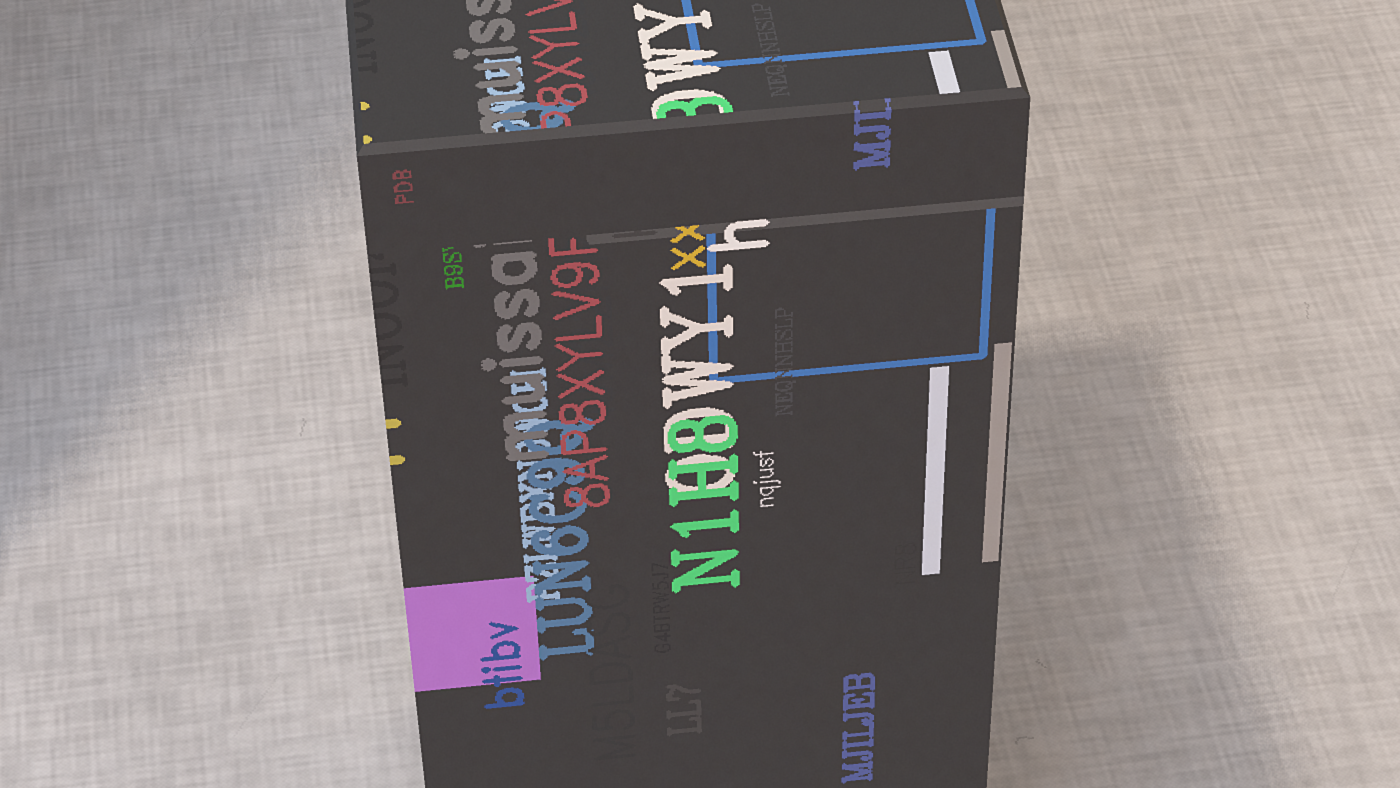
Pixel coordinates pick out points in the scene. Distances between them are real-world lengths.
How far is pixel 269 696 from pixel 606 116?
8.32 inches

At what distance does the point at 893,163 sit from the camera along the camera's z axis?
0.339 meters

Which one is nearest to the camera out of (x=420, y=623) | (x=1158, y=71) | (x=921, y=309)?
(x=921, y=309)

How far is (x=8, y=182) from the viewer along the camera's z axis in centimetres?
61.4

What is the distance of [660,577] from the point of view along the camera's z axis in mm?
375

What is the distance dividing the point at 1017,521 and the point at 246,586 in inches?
4.83

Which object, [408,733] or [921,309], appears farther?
[408,733]

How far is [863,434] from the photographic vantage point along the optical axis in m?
0.364

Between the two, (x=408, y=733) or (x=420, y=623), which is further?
(x=408, y=733)

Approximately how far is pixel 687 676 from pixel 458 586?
0.031m

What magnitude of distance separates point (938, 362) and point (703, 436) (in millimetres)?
26

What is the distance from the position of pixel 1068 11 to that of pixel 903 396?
298mm

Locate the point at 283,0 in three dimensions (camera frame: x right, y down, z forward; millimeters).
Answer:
(-79, -75, 652)

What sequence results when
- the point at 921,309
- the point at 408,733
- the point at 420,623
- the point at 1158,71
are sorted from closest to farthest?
the point at 921,309 < the point at 420,623 < the point at 408,733 < the point at 1158,71

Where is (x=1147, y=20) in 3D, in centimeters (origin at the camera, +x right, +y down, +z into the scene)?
(8.4, -7.0, 64.3)

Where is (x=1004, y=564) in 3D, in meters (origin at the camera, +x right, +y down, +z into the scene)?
(0.048, 0.027, 0.541)

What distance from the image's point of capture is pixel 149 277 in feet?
1.950

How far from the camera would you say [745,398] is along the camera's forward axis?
358 millimetres

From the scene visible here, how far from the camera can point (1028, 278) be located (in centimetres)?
59.1

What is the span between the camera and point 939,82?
33.6 cm

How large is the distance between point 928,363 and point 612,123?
47 millimetres

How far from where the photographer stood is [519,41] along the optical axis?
0.342 m
